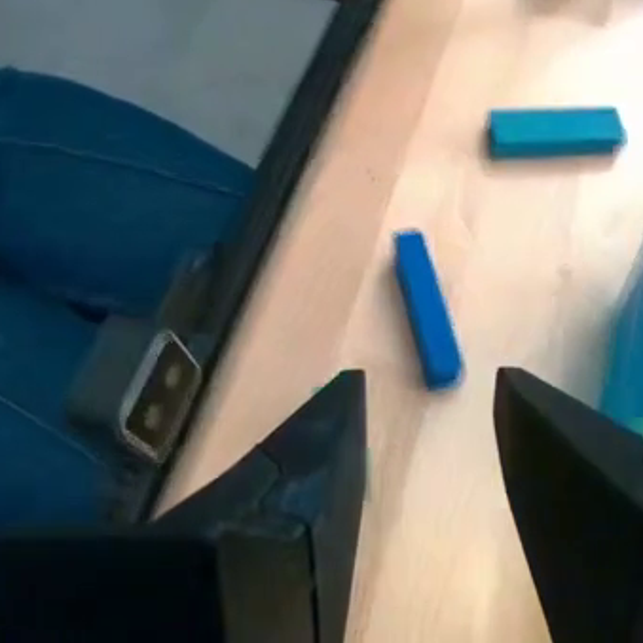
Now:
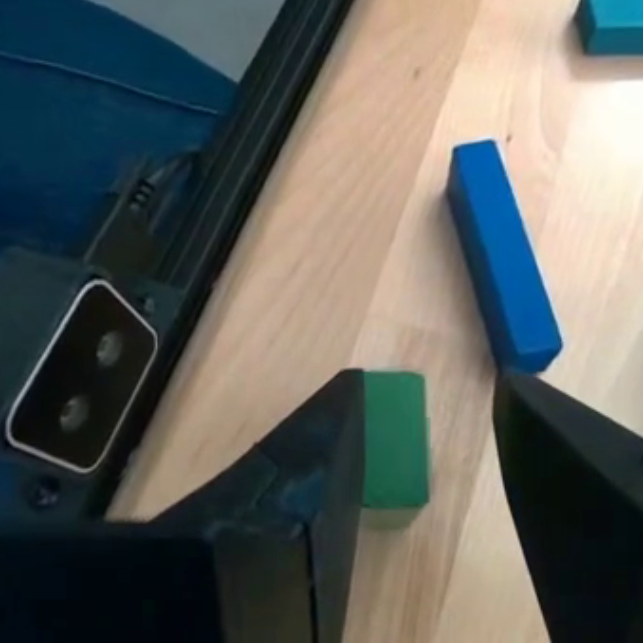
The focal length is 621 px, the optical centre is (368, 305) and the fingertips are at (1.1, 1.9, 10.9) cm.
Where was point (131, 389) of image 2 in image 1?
[183, 403]
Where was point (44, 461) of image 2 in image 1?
[137, 448]
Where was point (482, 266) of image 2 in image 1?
[414, 315]
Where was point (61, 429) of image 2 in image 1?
[146, 428]
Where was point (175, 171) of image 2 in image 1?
[208, 257]
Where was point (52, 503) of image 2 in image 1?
[132, 480]
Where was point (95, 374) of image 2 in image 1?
[164, 393]
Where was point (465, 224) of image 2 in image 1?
[403, 286]
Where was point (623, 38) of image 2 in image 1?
[517, 148]
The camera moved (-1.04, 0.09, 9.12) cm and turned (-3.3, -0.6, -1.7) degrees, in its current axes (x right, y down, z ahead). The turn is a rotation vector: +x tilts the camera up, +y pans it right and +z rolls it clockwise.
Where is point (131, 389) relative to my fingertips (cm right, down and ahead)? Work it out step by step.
Same point in image 1: (183, 403)
Lens distortion: small
With the camera's turn undone = (183, 403) rotated by (3.3, 0.6, 1.7) degrees = (189, 361)
Disparity in x = 189 − 131 = 58 px
Pixels from centre = 189 − 368 = -179 px
Depth = (focal length × move right − pixels from centre × move ahead) ÷ disparity = (621 × (-1.04) − (-179) × 9.12) ÷ 58 = (-645.84 − (-1632.48)) ÷ 58 = 986.64 ÷ 58 = 17.0 cm
Right of the camera = (x − centre x) × depth ÷ focal length = (131 − 368) × 17.0 ÷ 621 = -6.5 cm
Down from the camera = (y − centre y) × depth ÷ focal length = (389 − 305) × 17.0 ÷ 621 = 2.3 cm
Offset = (right, down, depth) − fingertips = (-6.5, 2.3, 17.0) − (1.1, 1.9, 10.9) = (-7.6, 0.4, 6.1) cm
Between the fingers? no
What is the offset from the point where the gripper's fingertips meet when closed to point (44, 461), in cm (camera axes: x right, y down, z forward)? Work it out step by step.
Same point in image 1: (137, 448)
Lens distortion: small
With the camera's turn undone = (137, 448) rotated by (3.3, 0.6, 1.7) degrees = (143, 404)
Disparity in x = 143 − 44 = 99 px
Pixels from centre = 143 − 368 = -225 px
Depth = (focal length × move right − pixels from centre × move ahead) ÷ disparity = (621 × (-1.04) − (-225) × 9.12) ÷ 99 = (-645.84 − (-2052)) ÷ 99 = 1406.16 ÷ 99 = 14.2 cm
Right of the camera = (x − centre x) × depth ÷ focal length = (44 − 368) × 14.2 ÷ 621 = -7.4 cm
Down from the camera = (y − centre y) × depth ÷ focal length = (461 − 305) × 14.2 ÷ 621 = 3.6 cm
Offset = (right, down, depth) − fingertips = (-7.4, 3.6, 14.2) − (1.1, 1.9, 10.9) = (-8.5, 1.7, 3.3) cm
Between the fingers? no
